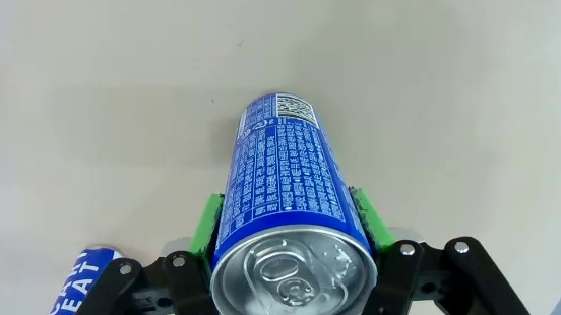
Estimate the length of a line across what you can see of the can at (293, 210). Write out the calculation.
True size ≈ 4.3 cm
Endpoints: (223, 210), (355, 210)
Apparent size = 355 - 223 = 132 px
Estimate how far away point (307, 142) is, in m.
0.15
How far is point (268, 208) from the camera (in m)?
0.10
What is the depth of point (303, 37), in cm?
21.0
